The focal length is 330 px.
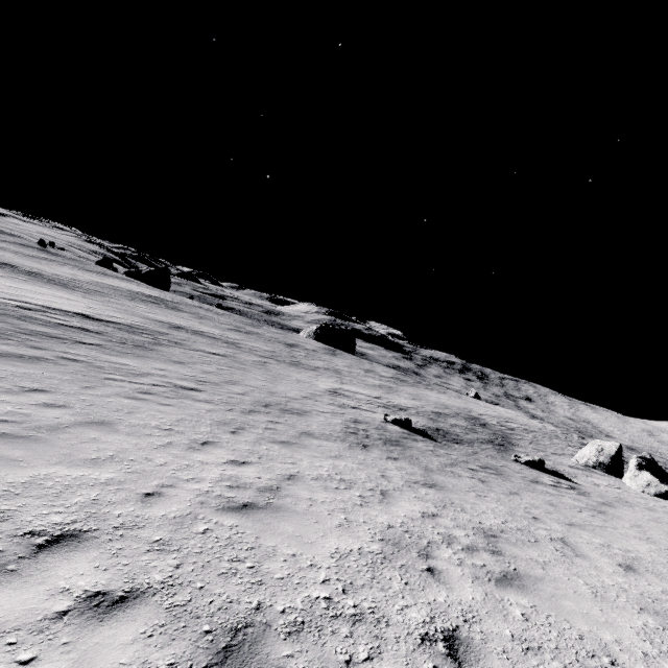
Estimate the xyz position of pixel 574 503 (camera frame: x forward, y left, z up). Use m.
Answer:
(11.72, -8.44, -5.95)

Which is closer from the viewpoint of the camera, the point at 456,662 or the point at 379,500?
the point at 456,662

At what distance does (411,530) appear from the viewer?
19.3ft

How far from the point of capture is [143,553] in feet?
11.6

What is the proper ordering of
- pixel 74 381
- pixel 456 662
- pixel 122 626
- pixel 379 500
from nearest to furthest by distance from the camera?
pixel 122 626 → pixel 456 662 → pixel 379 500 → pixel 74 381

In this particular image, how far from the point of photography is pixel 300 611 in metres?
3.30

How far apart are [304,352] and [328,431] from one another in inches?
1268

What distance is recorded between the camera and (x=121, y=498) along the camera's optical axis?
4496 mm

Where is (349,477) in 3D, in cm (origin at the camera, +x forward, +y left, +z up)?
(790, -36, -339)

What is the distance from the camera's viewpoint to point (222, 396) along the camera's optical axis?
41.0 feet

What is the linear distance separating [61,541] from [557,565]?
7.61m

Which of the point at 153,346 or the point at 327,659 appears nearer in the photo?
the point at 327,659

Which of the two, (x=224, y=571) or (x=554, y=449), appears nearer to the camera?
(x=224, y=571)

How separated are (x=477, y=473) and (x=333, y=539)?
374 inches

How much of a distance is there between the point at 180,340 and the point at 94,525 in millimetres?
20333

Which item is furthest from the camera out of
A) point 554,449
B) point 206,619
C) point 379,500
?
point 554,449

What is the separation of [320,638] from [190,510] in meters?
2.47

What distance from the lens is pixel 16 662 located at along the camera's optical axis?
223 centimetres

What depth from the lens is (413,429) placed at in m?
17.8

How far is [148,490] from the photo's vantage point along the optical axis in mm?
4906

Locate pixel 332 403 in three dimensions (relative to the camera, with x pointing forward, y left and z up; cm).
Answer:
(1806, 8, -375)

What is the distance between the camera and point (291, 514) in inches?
209

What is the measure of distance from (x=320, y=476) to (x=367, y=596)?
12.3ft
